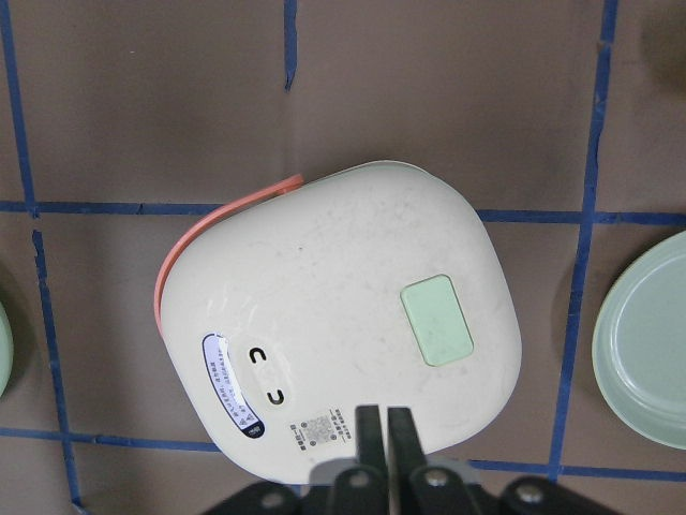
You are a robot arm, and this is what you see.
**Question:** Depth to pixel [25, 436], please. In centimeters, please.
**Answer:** 51.7 cm

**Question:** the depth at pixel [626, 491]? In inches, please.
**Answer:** 18.3 in

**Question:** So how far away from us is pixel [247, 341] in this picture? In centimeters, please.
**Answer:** 25.4 cm

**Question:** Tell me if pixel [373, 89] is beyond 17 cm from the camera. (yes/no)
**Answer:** yes

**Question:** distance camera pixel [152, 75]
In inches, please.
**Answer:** 16.3 in

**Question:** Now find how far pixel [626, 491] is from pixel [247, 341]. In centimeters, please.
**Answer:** 41.7 cm

